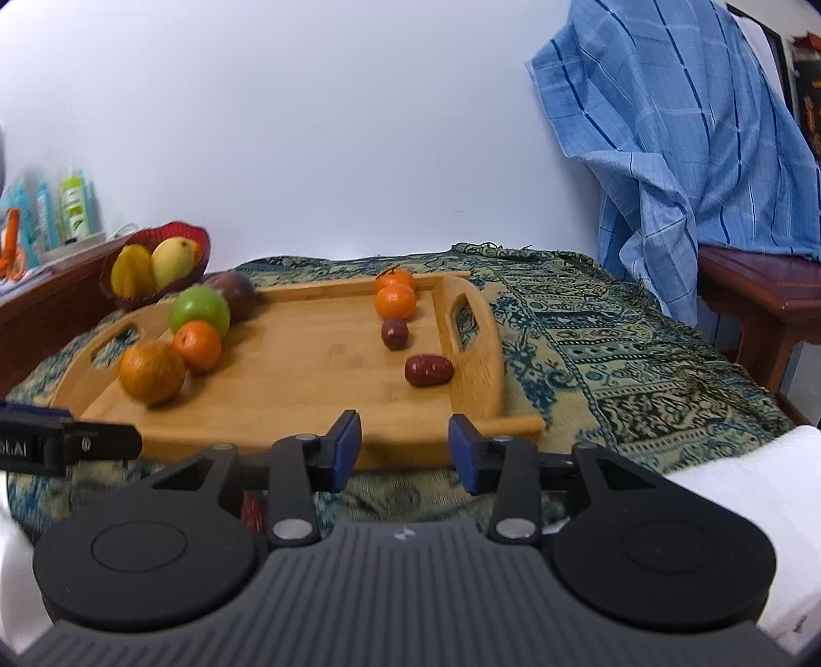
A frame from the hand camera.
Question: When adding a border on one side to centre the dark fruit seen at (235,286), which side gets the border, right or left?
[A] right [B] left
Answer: B

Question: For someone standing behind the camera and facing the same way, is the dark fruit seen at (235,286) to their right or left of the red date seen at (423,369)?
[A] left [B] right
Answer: A

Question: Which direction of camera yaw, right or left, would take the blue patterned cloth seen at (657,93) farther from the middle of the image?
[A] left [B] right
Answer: A

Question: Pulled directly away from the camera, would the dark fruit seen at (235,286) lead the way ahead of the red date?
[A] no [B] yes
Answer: B

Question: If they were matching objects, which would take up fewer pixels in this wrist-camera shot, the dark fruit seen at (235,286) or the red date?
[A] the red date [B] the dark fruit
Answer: B

